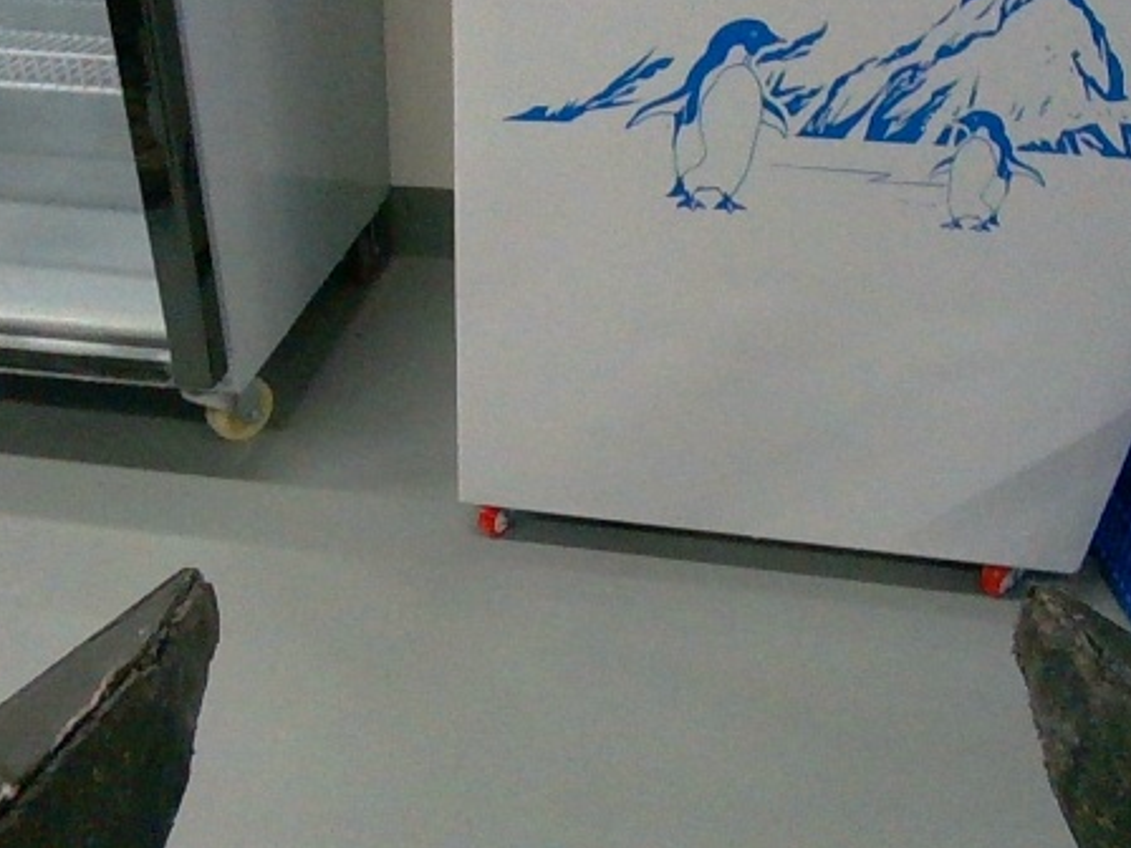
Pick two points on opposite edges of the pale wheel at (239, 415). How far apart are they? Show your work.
Real size: about 6.7 cm
Edge pixels: (215, 430), (274, 396)
Apparent size = sqrt((274 - 215)^2 + (430 - 396)^2) = 68 px
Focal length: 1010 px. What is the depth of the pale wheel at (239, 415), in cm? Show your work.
Depth = focal length * real size / apparent size = 1010 * 6.7 / 68 = 99.5 cm
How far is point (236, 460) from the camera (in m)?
1.007
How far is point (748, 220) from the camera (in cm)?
70.9
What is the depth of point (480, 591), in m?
0.863
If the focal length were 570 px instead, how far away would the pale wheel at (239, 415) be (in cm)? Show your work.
Depth = focal length * real size / apparent size = 570 * 6.7 / 68 = 56.2 cm
